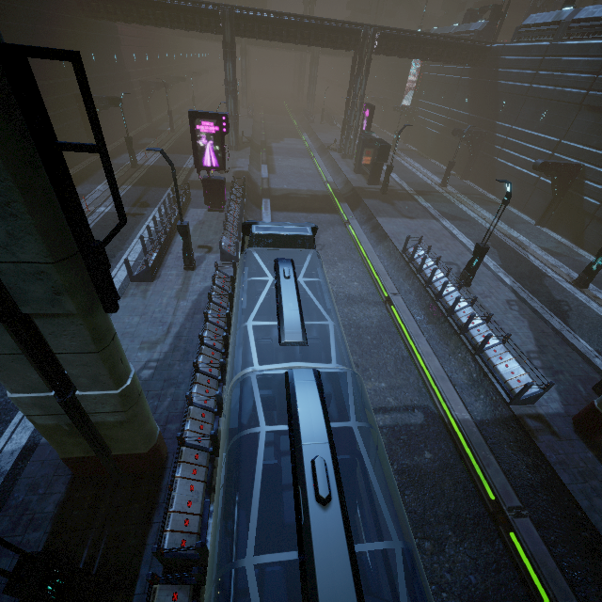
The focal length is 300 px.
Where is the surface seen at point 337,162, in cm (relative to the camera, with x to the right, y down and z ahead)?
(424, -1625, 3525)

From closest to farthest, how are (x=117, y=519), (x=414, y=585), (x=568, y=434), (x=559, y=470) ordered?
(x=414, y=585) → (x=117, y=519) → (x=559, y=470) → (x=568, y=434)

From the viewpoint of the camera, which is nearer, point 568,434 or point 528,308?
point 568,434

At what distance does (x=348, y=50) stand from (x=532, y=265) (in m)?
27.9

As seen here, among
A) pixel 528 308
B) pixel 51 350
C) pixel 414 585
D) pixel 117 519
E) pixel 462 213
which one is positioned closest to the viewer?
pixel 414 585

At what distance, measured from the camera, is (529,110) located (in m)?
26.8

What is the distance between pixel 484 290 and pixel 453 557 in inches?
508

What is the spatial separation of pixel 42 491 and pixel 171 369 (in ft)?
14.3

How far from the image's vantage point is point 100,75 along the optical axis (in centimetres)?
2989

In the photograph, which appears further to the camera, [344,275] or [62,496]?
[344,275]

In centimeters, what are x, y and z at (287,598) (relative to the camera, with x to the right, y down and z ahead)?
(-18, 385, 389)

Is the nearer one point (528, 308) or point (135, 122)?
point (528, 308)

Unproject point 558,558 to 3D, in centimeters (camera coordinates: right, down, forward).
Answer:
(701, 701, 820)

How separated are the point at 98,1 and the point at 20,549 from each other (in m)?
39.3

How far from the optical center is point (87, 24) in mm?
27688

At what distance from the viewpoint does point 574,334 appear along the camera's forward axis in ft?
47.2

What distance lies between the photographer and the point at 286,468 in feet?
18.4

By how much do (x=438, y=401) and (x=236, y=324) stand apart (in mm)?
8696

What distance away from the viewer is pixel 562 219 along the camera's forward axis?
78.0ft

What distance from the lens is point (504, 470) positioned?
994 centimetres

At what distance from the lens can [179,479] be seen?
739 centimetres

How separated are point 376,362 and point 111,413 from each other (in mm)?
10143

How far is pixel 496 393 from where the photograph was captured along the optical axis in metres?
11.4
